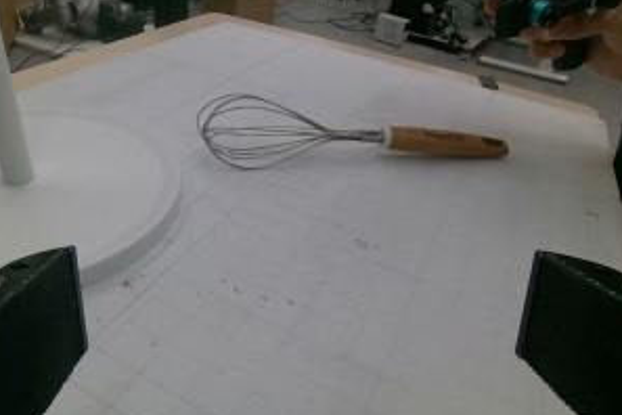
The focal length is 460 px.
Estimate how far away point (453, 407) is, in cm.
20.6
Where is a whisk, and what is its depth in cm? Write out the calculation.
Pixel: (256, 133)
Edge pixels: (200, 132), (463, 132)
Apparent span = 463 − 200 = 263 px
True span ≈ 22.8 cm
Distance = focal length × true span ÷ apparent span = 460 × 22.8 ÷ 263 = 39.9 cm
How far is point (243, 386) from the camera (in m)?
0.204
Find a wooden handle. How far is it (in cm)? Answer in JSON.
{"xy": [436, 141], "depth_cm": 38.0}
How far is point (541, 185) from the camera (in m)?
0.377
